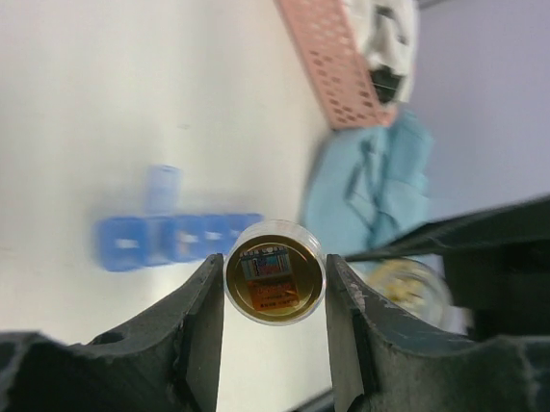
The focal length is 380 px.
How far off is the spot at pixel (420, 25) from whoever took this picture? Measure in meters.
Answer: roughly 0.801 meters
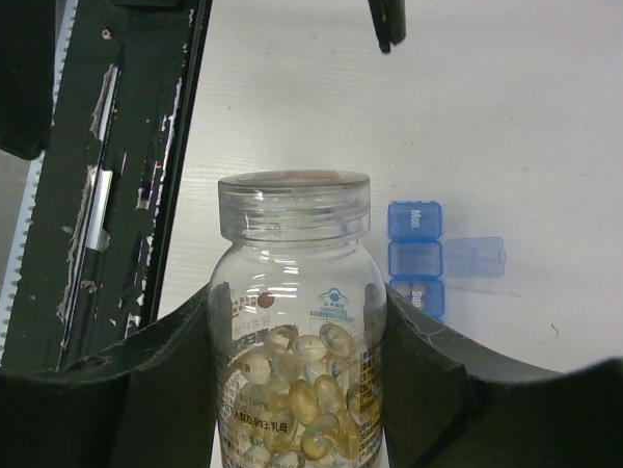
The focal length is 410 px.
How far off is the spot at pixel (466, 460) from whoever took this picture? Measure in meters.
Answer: roughly 0.066 meters
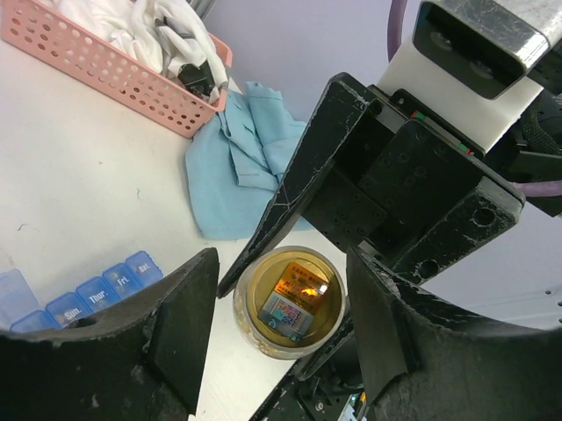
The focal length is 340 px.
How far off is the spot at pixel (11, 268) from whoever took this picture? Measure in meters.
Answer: roughly 0.315 meters
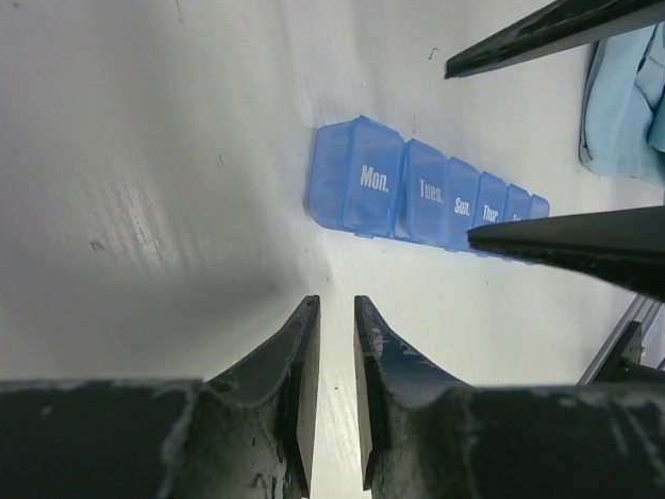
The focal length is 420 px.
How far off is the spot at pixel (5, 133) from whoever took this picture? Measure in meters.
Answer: roughly 0.095 meters
